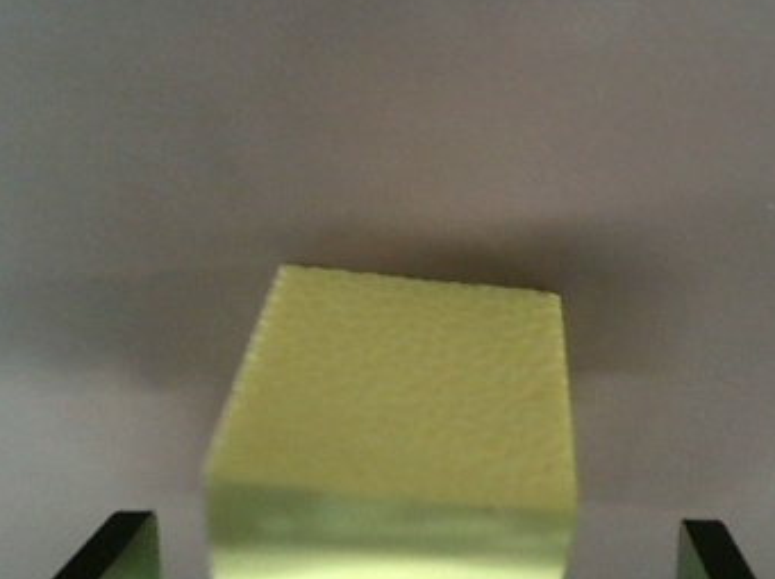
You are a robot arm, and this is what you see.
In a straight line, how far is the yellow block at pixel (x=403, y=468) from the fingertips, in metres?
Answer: Close to 0.035 metres.
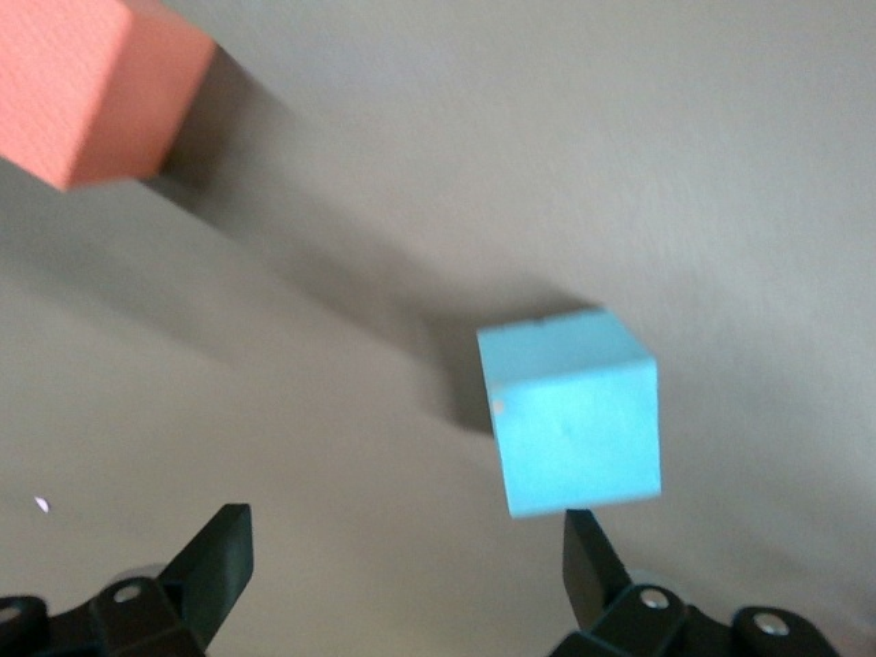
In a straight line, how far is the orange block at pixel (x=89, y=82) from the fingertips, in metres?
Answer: Close to 0.163 metres.
